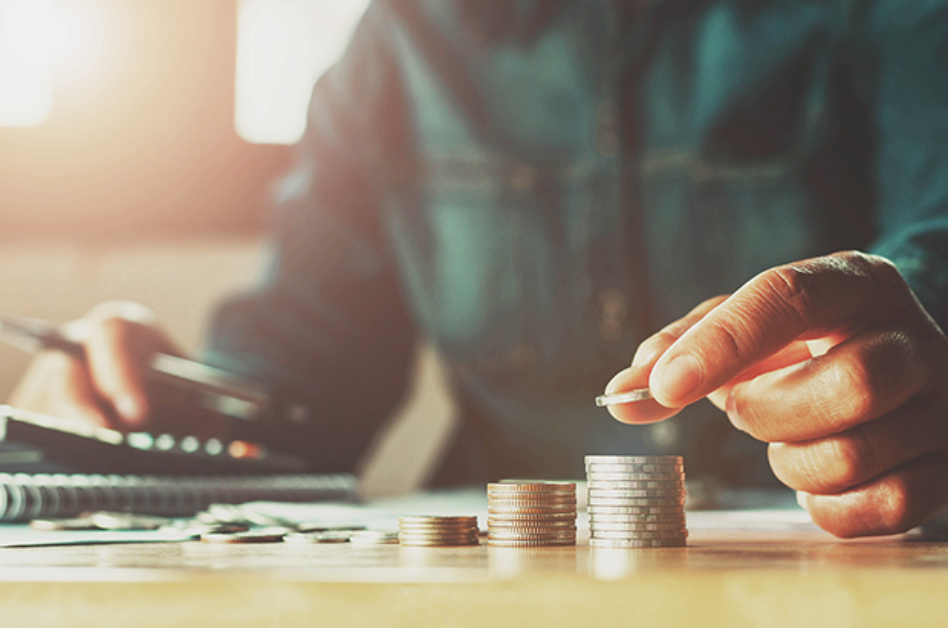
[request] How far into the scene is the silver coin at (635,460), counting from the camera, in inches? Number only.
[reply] 13.1
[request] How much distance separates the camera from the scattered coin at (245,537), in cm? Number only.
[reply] 32.6
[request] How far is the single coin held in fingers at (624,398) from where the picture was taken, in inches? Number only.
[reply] 13.5
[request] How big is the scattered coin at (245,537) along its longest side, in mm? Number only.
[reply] 21
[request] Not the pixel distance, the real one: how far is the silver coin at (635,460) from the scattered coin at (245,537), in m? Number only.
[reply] 0.100
